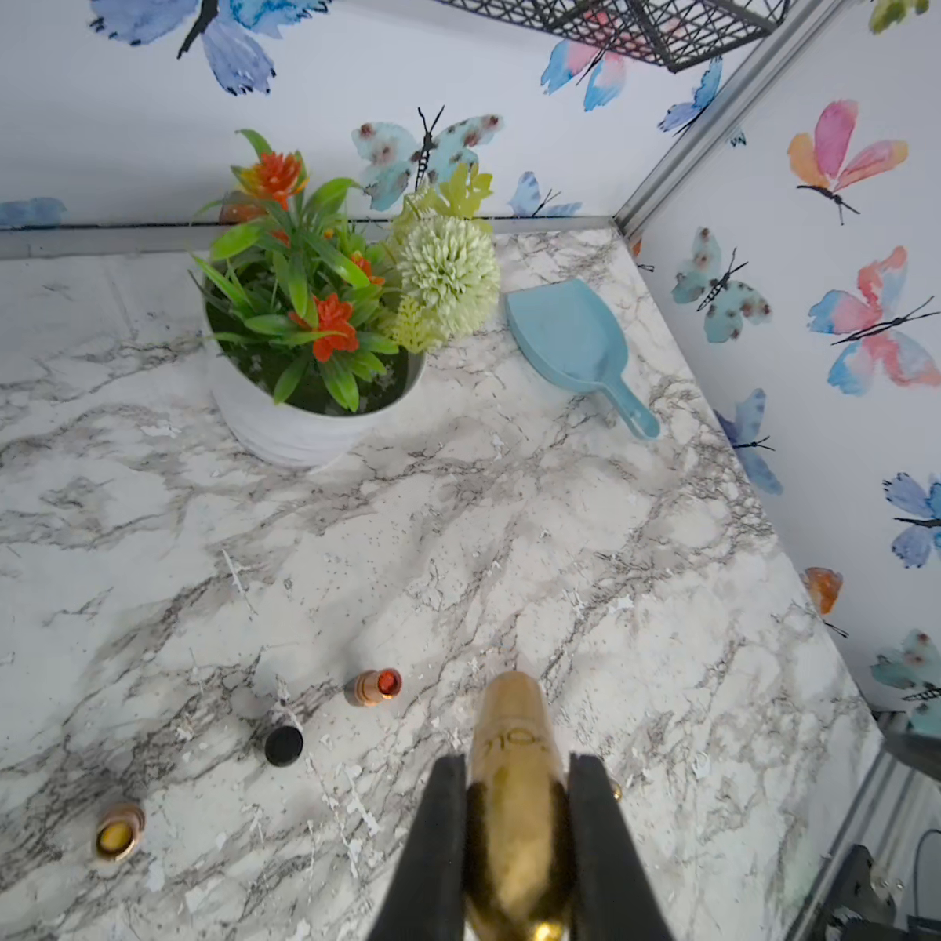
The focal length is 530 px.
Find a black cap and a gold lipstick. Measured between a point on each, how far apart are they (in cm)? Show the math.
Black cap: at (286, 739), depth ≈ 28.7 cm
Gold lipstick: at (521, 864), depth ≈ 6.6 cm
Difference in the image plane ≈ 14.9 cm
Depth difference = 28.7 - 6.6 = 22.1 cm
Total distance = √(difference in the image plane² + depth difference²) = √(14.9² + 22.1²) = 26.7 cm
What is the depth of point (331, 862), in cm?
31.8
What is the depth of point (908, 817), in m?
0.611
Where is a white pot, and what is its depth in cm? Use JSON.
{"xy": [291, 436], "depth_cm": 31.0}
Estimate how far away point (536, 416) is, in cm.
52.6
